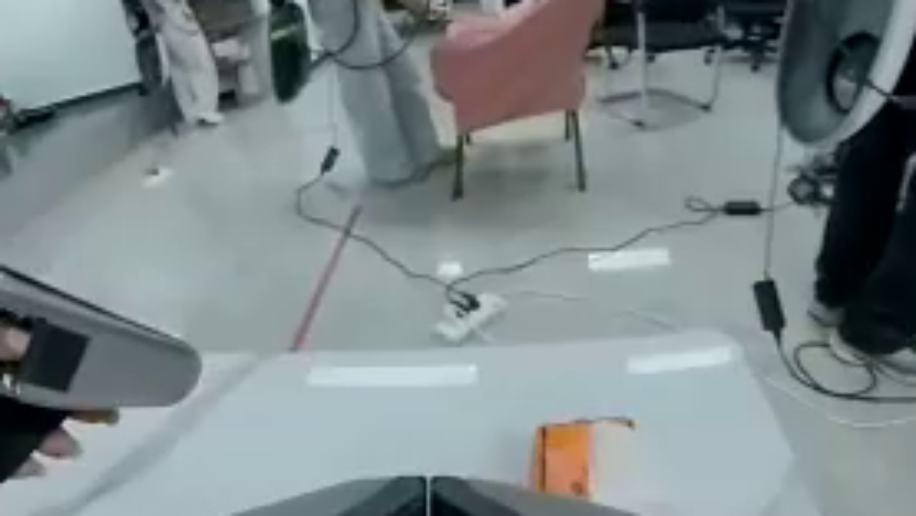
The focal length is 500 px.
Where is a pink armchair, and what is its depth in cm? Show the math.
Pixel: (514, 64)
Opposite edges: (431, 60), (585, 81)
Span in pixels = √((585 − 431)² + (81 − 60)²) = 155 px
Actual span ≈ 56.5 cm
Distance from the camera = focal length × actual span / span in pixels = 500 × 56.5 / 155 = 182.3 cm
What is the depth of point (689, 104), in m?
2.531
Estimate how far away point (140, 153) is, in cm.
334.2
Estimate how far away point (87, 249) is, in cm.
209.6
